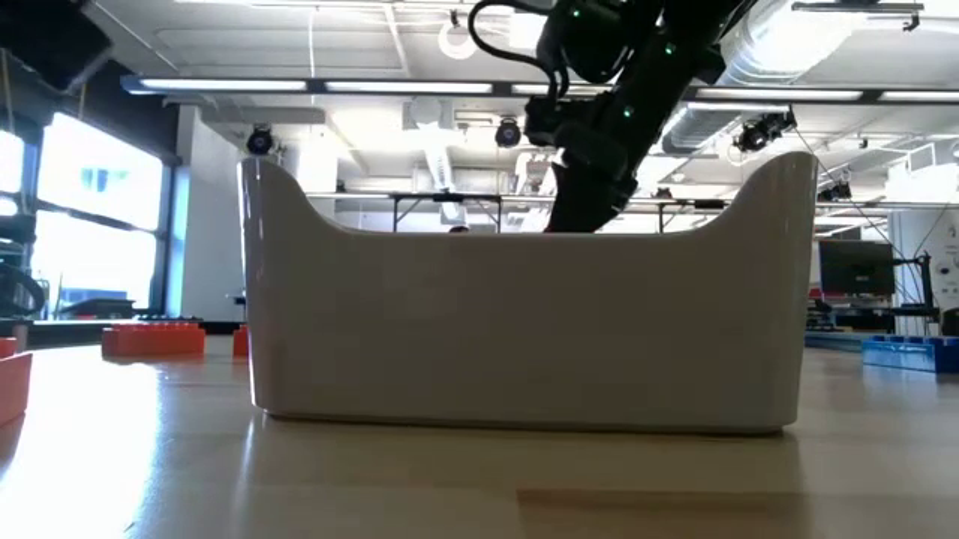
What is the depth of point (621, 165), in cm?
34.5
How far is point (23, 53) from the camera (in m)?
0.282
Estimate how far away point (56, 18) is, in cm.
26.4
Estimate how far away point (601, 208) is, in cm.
39.9
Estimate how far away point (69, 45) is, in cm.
26.8
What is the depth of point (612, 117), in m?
0.410
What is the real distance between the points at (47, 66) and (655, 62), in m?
0.416
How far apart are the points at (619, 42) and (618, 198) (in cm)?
15.8
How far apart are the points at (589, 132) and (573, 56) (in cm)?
11.7
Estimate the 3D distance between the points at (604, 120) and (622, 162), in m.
0.086
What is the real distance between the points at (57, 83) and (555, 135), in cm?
31.8
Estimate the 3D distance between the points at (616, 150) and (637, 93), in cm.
9.2
